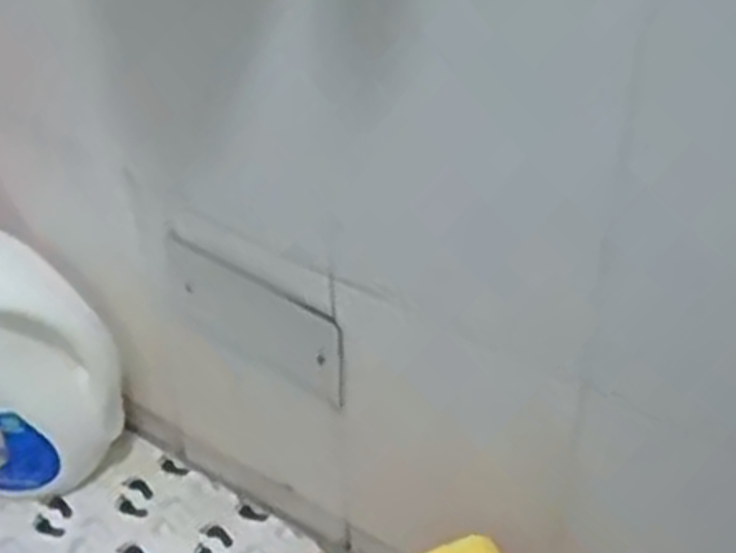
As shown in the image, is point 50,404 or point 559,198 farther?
point 50,404

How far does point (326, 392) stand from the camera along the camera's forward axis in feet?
2.935

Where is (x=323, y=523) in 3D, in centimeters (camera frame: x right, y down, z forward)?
(-4.2, 23.0, 103.9)

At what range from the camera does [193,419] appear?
1057 mm

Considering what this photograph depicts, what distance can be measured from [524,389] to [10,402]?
1.560 ft

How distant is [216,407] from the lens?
3.329 feet

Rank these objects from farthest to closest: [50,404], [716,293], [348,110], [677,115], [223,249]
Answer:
1. [50,404]
2. [223,249]
3. [348,110]
4. [716,293]
5. [677,115]

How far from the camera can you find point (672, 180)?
61.0cm

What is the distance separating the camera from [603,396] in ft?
2.445

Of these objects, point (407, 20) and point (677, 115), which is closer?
point (677, 115)

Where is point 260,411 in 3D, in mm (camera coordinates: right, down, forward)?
(-93, 116, 971)

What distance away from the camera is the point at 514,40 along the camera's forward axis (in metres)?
0.612

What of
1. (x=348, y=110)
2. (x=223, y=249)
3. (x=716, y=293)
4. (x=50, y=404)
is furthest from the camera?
(x=50, y=404)

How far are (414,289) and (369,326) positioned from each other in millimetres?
57

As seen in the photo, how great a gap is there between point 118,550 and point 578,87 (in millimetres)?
660

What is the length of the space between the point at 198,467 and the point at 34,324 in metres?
0.234

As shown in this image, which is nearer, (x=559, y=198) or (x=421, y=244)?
(x=559, y=198)

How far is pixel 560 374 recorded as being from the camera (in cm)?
75.5

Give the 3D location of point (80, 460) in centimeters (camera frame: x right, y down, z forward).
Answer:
(-26.9, 17.2, 105.2)

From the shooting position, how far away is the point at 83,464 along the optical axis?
1.055 meters

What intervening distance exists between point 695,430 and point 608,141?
0.214 metres

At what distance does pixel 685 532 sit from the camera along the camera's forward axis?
76.9 cm

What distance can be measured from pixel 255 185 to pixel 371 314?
0.406 ft
